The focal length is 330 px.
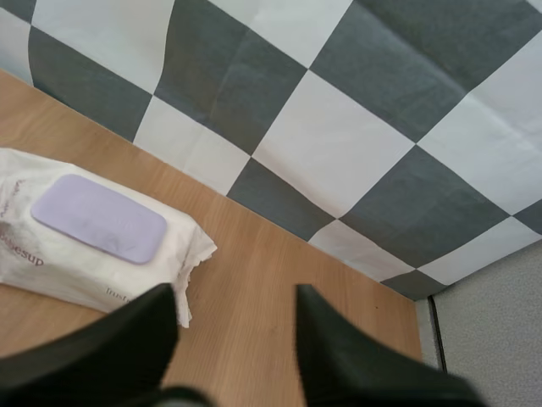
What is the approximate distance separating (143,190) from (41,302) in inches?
7.08

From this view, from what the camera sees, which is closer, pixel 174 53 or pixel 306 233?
pixel 174 53

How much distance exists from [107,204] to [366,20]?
31.2cm

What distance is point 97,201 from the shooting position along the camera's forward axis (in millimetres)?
313

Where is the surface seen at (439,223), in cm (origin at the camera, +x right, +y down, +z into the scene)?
(22.8, 2.3, 44.6)

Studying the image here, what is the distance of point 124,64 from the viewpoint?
41.5 cm

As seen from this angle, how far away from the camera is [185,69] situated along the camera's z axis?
1.304ft

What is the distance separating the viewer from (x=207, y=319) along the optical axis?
0.383 meters

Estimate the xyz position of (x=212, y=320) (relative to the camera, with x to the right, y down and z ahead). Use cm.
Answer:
(-7.1, 13.3, 38.6)

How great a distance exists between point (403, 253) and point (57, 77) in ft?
1.800

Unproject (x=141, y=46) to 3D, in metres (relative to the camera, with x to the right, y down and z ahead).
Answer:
(-0.160, -0.195, 0.395)

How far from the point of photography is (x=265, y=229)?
1.692 ft

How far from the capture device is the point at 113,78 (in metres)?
0.428

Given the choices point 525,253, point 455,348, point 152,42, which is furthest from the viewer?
point 455,348

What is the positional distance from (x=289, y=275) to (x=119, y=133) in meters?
0.321

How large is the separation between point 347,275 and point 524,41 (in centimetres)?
37.9

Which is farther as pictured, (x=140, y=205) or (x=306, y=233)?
(x=306, y=233)

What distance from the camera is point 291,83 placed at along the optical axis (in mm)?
375

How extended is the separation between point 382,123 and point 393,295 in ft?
1.083

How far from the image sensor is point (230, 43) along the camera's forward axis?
1.183 feet

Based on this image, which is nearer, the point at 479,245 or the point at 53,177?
the point at 53,177

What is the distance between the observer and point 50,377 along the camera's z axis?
64 mm

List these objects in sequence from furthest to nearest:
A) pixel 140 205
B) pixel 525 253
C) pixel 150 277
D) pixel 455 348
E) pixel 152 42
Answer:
pixel 455 348, pixel 525 253, pixel 152 42, pixel 140 205, pixel 150 277
